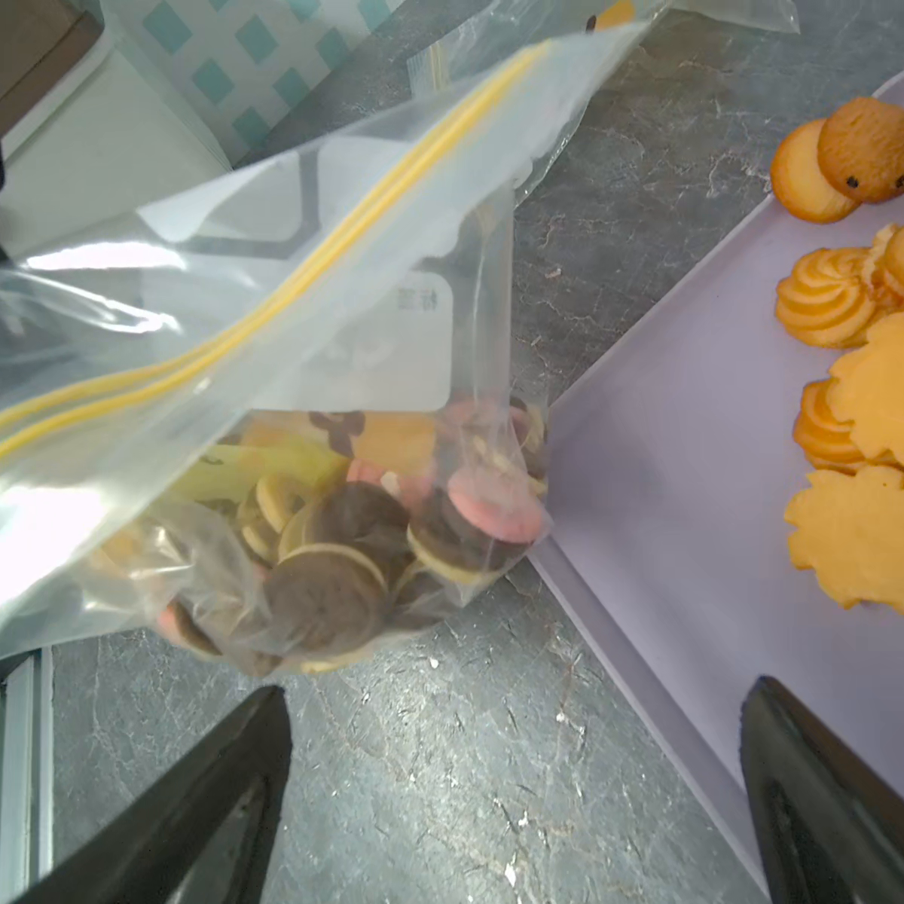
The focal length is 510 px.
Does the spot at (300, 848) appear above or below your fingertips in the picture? In the picture, the spot at (300, 848) is below the fingertips.
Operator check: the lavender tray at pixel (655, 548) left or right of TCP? For the lavender tray at pixel (655, 548), it's right.
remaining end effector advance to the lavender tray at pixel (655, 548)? Looks like 9.4 cm.
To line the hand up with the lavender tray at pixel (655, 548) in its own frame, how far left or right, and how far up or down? Go 5.6 cm right and 3.4 cm down.
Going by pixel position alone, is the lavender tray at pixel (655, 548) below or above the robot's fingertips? The lavender tray at pixel (655, 548) appears above the robot's fingertips in the picture.
